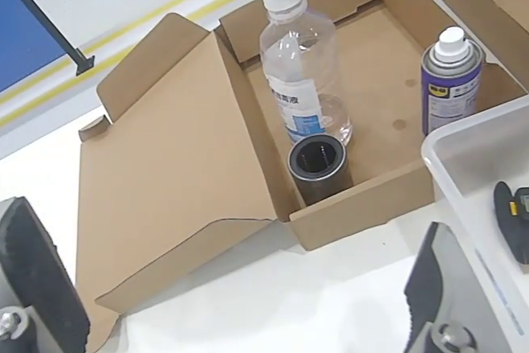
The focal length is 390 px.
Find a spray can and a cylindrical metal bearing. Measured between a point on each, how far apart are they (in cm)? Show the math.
Spray can: pixel (451, 67), depth ≈ 28.8 cm
Cylindrical metal bearing: pixel (319, 167), depth ≈ 35.2 cm
Difference in the image plane ≈ 11.3 cm
Depth difference = 35.2 - 28.8 = 6.4 cm
Total distance = sqrt(difference in the image plane^2 + depth difference^2) = sqrt(11.3^2 + 6.4^2) = 13.0 cm
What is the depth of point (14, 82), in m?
2.613
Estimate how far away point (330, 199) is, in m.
0.310
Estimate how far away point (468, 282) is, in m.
0.099
